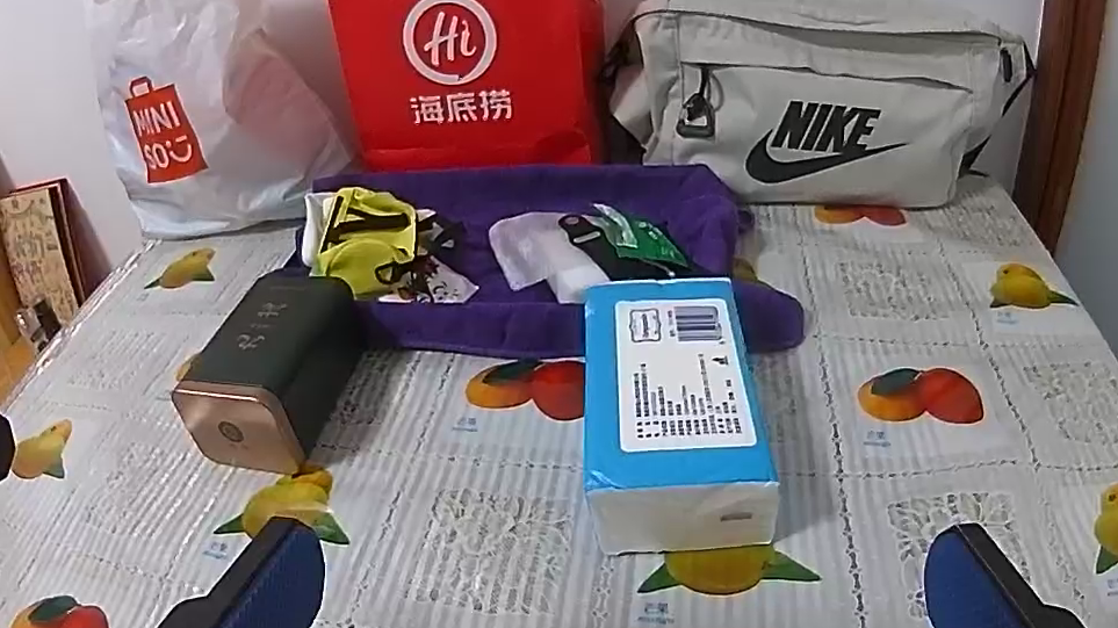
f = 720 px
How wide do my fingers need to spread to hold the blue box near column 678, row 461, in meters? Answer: 0.086 m
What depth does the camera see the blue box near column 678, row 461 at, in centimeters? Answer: 32.3 cm
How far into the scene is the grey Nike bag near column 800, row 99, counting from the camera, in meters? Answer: 0.571 m
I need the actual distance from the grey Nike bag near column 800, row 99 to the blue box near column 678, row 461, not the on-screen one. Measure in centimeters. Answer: 37.3 cm
